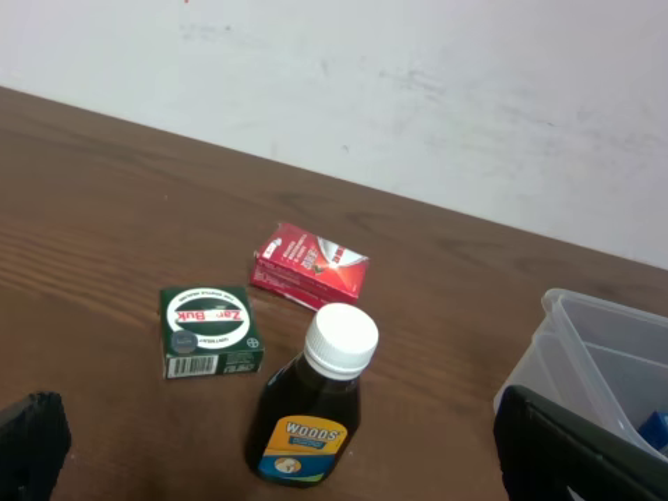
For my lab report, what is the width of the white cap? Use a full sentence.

The white cap is approximately 1.1 inches in width.

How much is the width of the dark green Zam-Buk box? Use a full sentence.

The dark green Zam-Buk box has a width of 2.4 inches.

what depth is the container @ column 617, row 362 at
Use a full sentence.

The distance from the camera to the container @ column 617, row 362 is 12.2 inches.

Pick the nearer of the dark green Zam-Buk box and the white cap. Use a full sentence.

Comparing how far the dark green Zam-Buk box and the white cap are from the camera, the nearer is the white cap.

